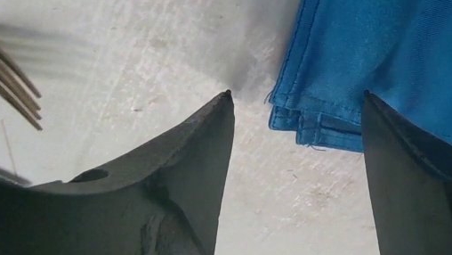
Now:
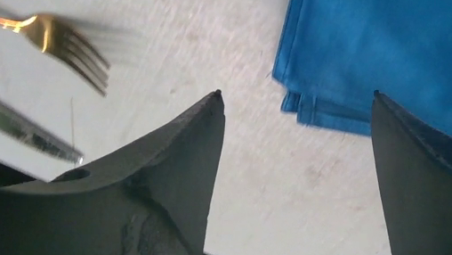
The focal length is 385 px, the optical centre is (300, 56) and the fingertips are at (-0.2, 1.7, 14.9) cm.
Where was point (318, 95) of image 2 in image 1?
[324, 112]
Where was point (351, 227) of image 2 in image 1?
[361, 245]
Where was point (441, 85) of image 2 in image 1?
out of view
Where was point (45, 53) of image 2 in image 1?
out of view
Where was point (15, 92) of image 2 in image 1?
out of view
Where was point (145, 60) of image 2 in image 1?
[95, 72]
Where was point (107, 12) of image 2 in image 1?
[30, 13]
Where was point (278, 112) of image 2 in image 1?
[278, 132]
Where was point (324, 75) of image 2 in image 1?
[336, 90]
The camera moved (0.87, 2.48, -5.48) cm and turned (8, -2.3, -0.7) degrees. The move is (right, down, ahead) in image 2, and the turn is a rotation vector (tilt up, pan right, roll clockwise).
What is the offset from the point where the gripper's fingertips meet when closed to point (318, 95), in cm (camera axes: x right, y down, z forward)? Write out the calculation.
Match in image 1: (324, 112)
Lens distortion: small
With the camera's turn undone = (324, 112) rotated by (-8, 2.3, 0.7) degrees = (340, 169)
Shift in y = 169 - 95 = 74 px
Pixels from centre = 169 - 56 = 113 px
Depth = (focal length × move down - pixels from centre × move ahead) / shift = (385 × 2.48 - 113 × (-5.48)) / 74 = (954.8 - (-619.24)) / 74 = 1574.04 / 74 = 21.3 cm
Right of the camera = (x - centre x) × depth / focal length = (318 - 300) × 21.3 / 385 = 1.0 cm
Down from the camera = (y - centre y) × depth / focal length = (95 - 56) × 21.3 / 385 = 2.2 cm
Offset = (right, down, depth) - fingertips = (1.0, 2.2, 21.3) - (-0.2, 1.7, 14.9) = (1.2, 0.5, 6.4) cm
Is that point where the fingertips would close? no
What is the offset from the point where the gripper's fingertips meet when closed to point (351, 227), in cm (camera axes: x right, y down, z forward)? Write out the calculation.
Match in image 1: (361, 245)
Lens distortion: small
With the camera's turn undone = (361, 245) rotated by (-8, 2.3, 0.7) degrees = (380, 320)
Shift in y = 320 - 227 = 93 px
Pixels from centre = 320 - 56 = 264 px
Depth = (focal length × move down - pixels from centre × move ahead) / shift = (385 × 2.48 - 264 × (-5.48)) / 93 = (954.8 - (-1446.72)) / 93 = 2401.52 / 93 = 25.8 cm
Right of the camera = (x - centre x) × depth / focal length = (351 - 300) × 25.8 / 385 = 3.4 cm
Down from the camera = (y - centre y) × depth / focal length = (227 - 56) × 25.8 / 385 = 11.5 cm
Offset = (right, down, depth) - fingertips = (3.4, 11.5, 25.8) - (-0.2, 1.7, 14.9) = (3.6, 9.8, 10.9) cm
Is that point where the fingertips would close? no
